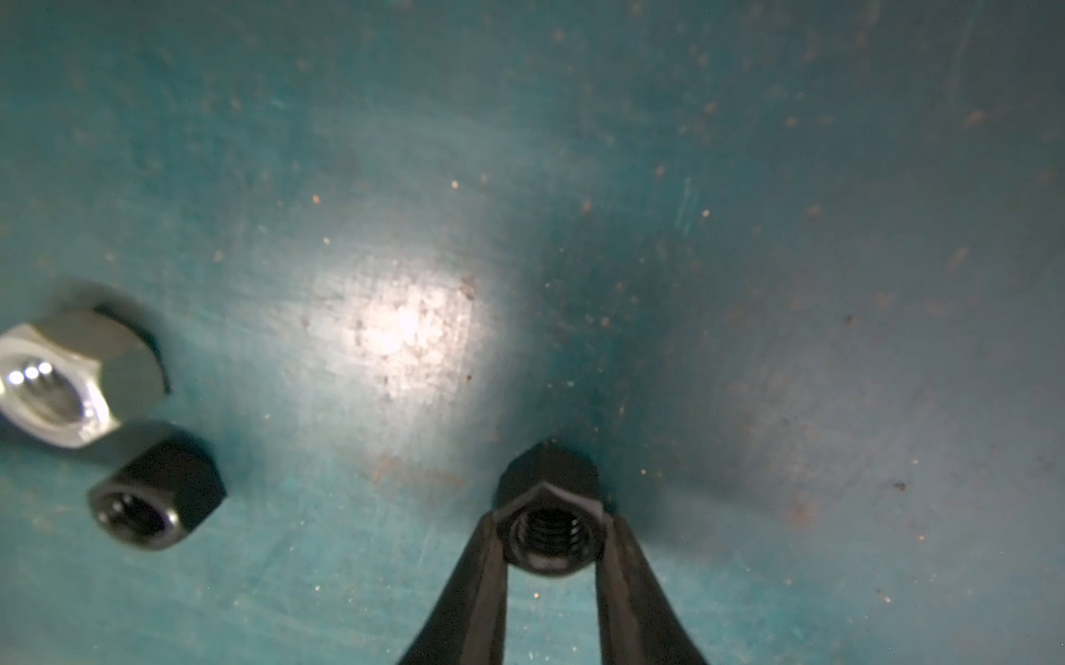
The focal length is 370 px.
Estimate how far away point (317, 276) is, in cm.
7.8
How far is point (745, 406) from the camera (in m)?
0.084
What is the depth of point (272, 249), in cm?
7.7
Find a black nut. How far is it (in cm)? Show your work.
Position in the image: (153, 502)
Edges: (133, 460), (185, 536)
Size in the image = √((185 - 133)² + (536 - 460)²) = 92 px
Actual size ≈ 2.1 cm
Distance = focal length · actual size / size in the image = 370 · 2.1 / 92 = 8.4 cm
